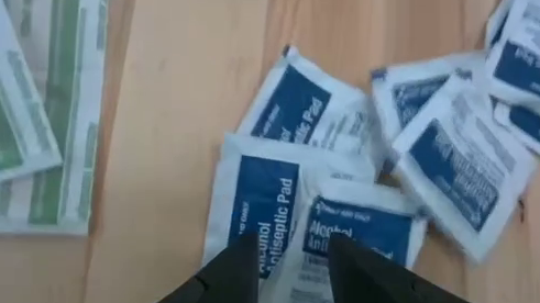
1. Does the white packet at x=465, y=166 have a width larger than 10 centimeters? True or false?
False
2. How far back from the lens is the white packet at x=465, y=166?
12.7 centimeters
